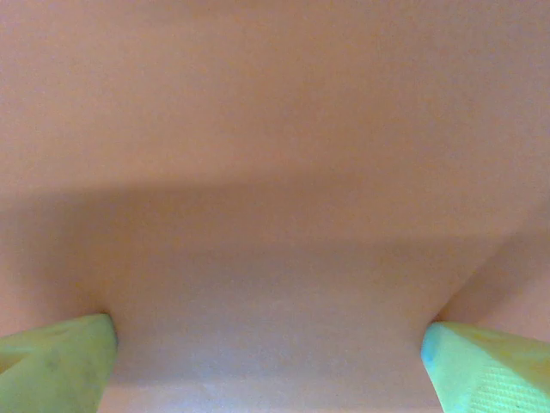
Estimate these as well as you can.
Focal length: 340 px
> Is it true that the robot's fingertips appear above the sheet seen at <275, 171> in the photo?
No
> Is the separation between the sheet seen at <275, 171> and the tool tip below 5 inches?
Yes
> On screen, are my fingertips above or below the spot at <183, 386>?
Above
